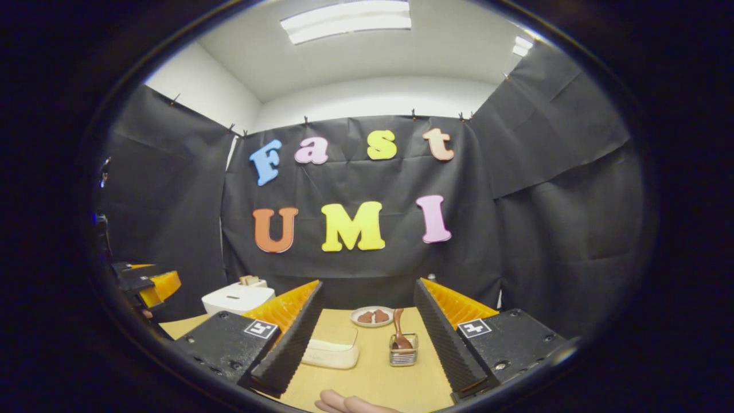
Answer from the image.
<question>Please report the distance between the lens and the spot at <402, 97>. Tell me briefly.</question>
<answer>Roughly 1649 mm.</answer>
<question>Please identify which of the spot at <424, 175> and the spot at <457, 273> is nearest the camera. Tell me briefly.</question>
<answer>The spot at <457, 273> sits closer.</answer>
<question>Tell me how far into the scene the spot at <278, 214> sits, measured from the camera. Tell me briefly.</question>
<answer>Roughly 1021 mm from the viewpoint.</answer>
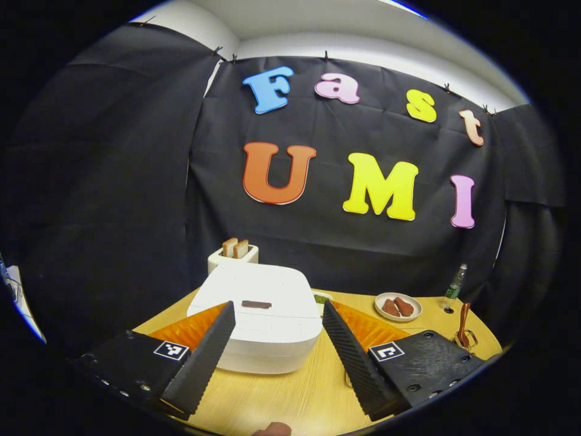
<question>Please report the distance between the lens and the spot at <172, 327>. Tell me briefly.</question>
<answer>Roughly 85 mm.</answer>
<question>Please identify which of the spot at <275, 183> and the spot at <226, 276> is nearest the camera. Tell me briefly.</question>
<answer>The spot at <226, 276> sits closer.</answer>
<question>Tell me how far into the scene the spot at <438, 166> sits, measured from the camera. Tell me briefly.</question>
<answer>Roughly 673 mm from the viewpoint.</answer>
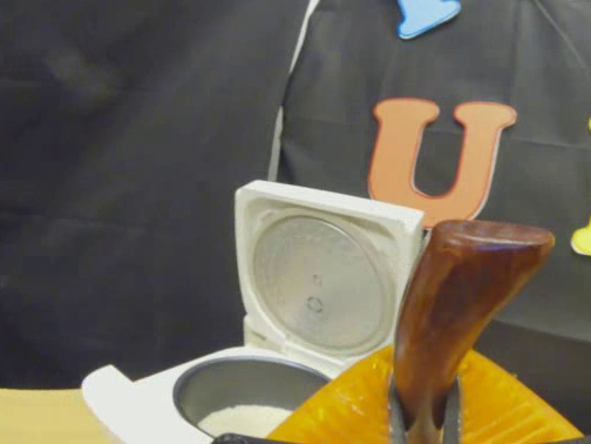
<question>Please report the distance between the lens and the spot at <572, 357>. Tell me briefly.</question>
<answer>Roughly 472 mm.</answer>
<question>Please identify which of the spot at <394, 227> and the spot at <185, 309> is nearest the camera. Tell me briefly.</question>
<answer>The spot at <394, 227> sits closer.</answer>
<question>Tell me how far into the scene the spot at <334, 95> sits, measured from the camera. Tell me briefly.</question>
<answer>Roughly 851 mm from the viewpoint.</answer>
